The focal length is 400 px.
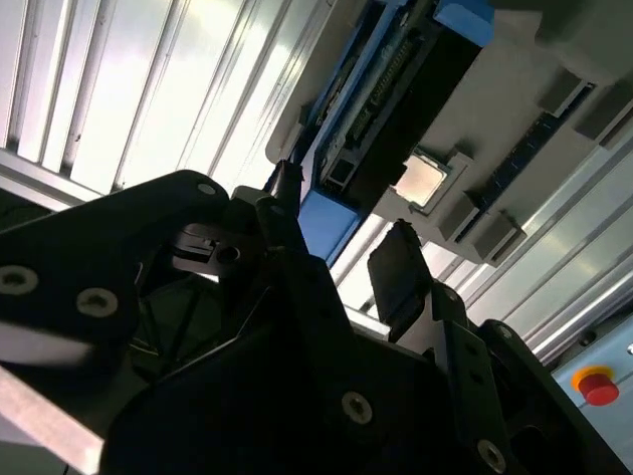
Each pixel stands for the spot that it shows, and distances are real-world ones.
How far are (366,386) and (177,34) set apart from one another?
26.8 cm

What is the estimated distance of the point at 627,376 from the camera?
37.2 cm

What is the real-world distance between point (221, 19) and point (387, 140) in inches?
7.17

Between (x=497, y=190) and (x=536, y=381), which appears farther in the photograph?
(x=497, y=190)

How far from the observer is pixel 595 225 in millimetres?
327

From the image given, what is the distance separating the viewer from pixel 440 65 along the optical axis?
12.1 cm

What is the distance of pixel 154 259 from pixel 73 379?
0.036m

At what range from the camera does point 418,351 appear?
10.4 centimetres

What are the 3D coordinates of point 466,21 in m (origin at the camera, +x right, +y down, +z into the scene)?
(0.041, -0.059, 0.107)

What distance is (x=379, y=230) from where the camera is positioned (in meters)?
0.335

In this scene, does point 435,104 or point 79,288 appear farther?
point 435,104

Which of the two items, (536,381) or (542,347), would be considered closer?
(536,381)

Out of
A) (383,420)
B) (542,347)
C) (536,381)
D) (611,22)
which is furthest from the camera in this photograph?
(542,347)

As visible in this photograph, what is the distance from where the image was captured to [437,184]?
0.948 ft

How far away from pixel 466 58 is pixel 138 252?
0.107 meters

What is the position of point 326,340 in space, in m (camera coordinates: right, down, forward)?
(0.002, 0.019, 0.073)

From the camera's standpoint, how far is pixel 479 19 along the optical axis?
10.6cm

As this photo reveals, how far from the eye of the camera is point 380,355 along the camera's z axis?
8.7 centimetres

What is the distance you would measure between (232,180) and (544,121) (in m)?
0.228

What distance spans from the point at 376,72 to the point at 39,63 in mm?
259

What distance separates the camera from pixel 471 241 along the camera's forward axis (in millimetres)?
325

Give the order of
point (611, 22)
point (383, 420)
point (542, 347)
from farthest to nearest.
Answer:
point (542, 347) → point (611, 22) → point (383, 420)

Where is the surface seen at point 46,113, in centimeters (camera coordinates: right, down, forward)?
(-19.8, -9.1, 28.9)
